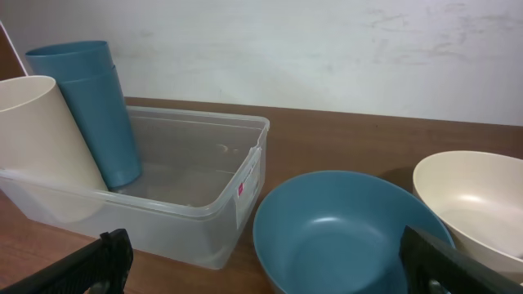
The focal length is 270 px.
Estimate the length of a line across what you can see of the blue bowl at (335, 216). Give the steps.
Actual span: about 16.5 cm
Opposite edges: (253, 232), (448, 232)
Span in the image = 448 - 253 = 195 px
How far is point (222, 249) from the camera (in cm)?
26.6
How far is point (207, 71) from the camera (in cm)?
65.8
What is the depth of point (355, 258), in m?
0.275
